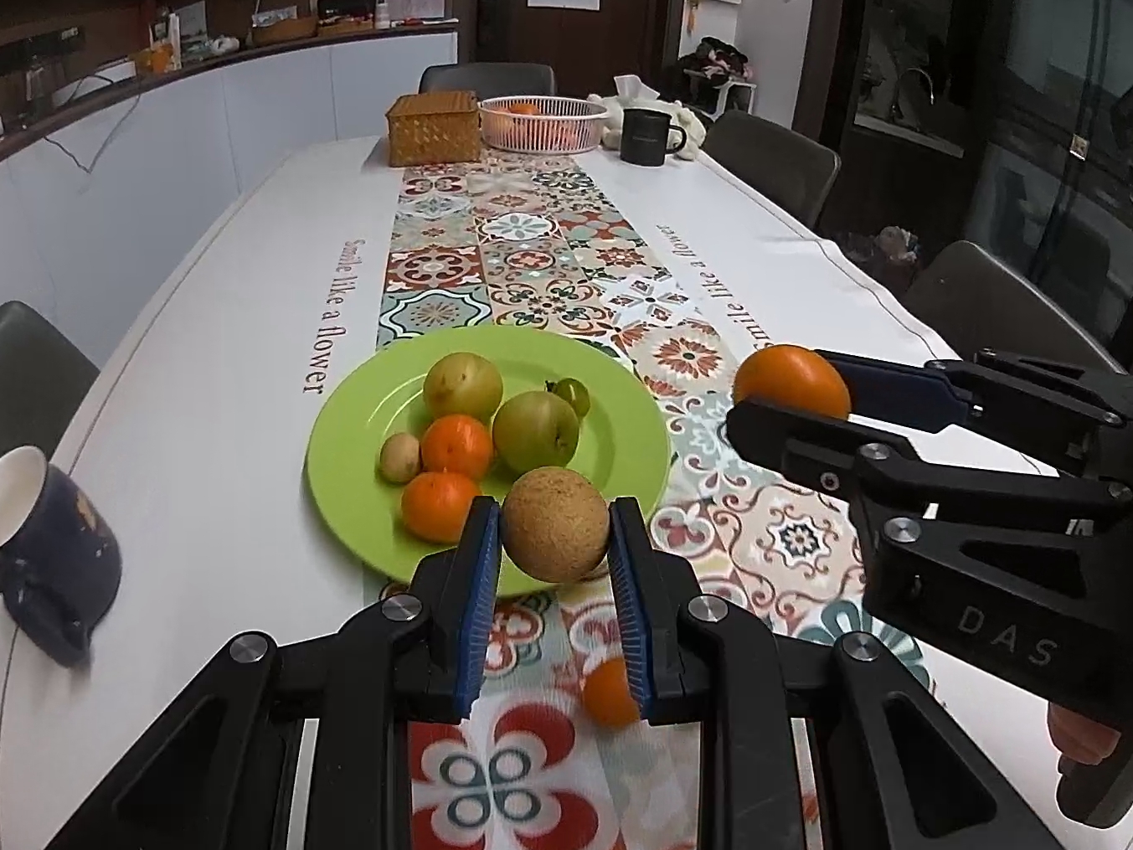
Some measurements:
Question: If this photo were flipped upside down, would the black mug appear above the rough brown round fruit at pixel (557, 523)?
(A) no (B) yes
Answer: A

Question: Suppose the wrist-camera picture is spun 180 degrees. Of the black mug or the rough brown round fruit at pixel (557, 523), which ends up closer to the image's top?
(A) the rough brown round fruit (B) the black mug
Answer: A

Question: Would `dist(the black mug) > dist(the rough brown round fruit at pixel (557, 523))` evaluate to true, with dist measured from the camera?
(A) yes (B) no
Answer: A

